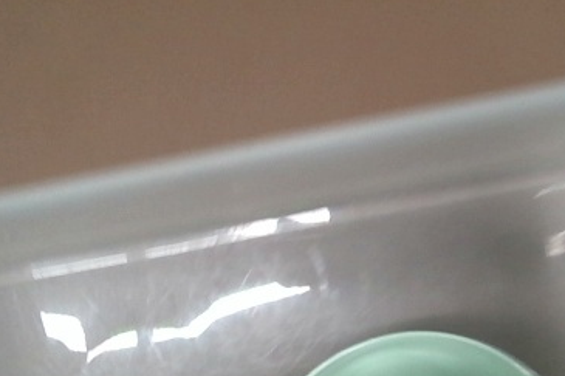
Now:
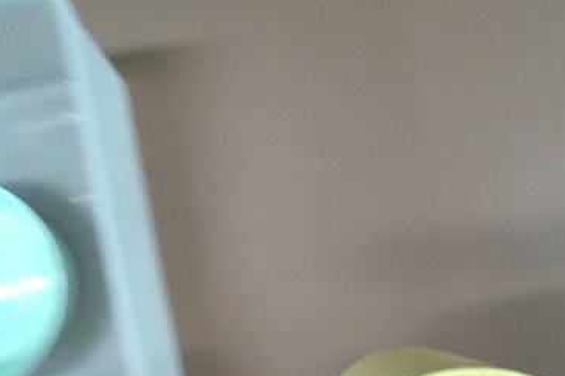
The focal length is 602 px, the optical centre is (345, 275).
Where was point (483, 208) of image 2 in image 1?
out of view
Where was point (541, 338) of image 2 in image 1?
out of view
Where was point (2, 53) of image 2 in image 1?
[504, 149]
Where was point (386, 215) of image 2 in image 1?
out of view
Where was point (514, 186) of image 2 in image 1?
out of view
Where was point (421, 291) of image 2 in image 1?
out of view
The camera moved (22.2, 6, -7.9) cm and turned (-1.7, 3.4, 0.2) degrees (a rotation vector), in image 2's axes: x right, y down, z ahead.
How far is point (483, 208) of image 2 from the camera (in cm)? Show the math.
Match in image 1: out of view, so can't triangulate
Depth by eye ~ 36.2 cm
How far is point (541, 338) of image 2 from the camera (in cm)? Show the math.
Match in image 1: out of view, so can't triangulate
Depth by eye ~ 36.5 cm
